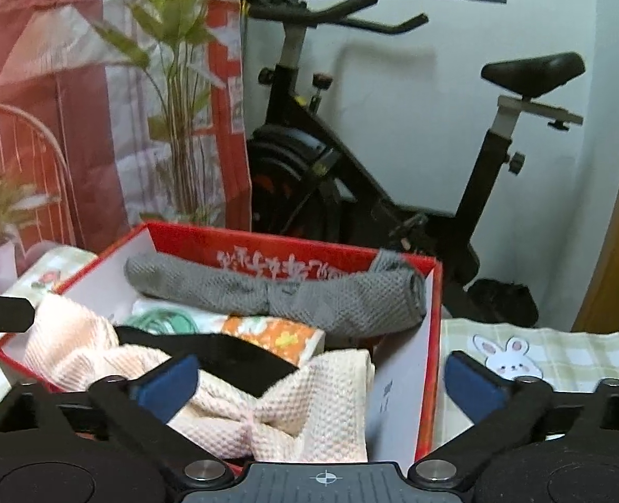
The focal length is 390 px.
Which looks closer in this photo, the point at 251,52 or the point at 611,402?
the point at 611,402

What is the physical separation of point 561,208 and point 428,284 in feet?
3.27

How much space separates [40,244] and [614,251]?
38.79 inches

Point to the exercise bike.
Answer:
(372, 190)

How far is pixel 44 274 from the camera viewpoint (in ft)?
1.80

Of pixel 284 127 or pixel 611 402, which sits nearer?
pixel 611 402

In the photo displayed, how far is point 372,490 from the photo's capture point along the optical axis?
0.05 metres

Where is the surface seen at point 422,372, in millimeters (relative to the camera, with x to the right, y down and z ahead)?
(69, 74, 227)

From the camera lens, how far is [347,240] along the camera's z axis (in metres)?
1.19

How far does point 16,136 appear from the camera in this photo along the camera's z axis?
0.50 metres

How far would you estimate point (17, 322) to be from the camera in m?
0.17

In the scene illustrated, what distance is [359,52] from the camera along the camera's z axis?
1155 mm

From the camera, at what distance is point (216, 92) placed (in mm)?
892

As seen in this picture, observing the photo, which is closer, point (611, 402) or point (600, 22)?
point (611, 402)

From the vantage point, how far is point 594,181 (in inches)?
29.72

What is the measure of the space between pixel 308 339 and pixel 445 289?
32.80 inches

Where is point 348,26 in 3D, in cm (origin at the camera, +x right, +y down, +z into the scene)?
(11.6, -68.9, 105.6)

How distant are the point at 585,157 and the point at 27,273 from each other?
4.335 feet
